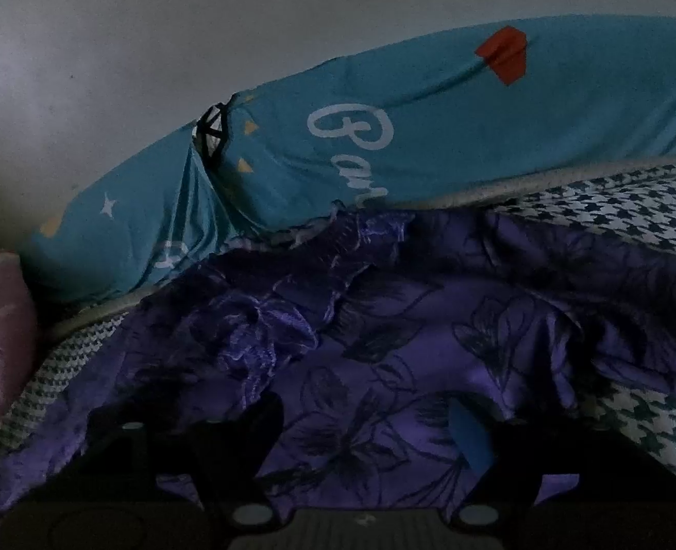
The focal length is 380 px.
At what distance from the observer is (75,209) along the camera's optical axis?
50.2 cm

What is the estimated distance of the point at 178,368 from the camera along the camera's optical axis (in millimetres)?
328

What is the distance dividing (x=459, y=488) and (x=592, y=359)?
109 millimetres

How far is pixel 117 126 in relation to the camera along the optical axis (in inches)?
19.10

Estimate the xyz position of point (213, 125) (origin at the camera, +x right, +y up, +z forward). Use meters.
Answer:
(-0.146, 0.174, 0.408)

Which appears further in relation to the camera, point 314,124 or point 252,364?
point 314,124

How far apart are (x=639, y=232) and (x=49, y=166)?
2.756ft

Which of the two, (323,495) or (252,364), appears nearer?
(323,495)

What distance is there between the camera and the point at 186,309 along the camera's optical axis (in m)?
0.375

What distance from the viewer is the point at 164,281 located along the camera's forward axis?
1.643 ft

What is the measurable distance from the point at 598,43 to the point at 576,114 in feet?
0.294

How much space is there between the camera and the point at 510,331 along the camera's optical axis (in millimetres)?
217

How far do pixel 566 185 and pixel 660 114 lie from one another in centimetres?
15.9

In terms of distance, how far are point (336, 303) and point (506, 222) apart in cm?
15.6

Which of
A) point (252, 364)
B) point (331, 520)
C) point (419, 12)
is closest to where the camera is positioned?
point (331, 520)

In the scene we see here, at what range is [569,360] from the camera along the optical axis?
186mm

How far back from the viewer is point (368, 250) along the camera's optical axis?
0.344 metres

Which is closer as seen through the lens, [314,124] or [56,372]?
[314,124]

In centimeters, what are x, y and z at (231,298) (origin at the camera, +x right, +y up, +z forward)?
(-9.9, -2.1, 34.6)

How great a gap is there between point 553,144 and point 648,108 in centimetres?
13.2

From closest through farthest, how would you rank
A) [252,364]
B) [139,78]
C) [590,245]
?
[590,245]
[252,364]
[139,78]

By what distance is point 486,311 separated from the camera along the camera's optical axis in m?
0.236

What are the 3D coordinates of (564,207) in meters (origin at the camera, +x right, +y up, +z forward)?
(0.209, 0.068, 0.312)
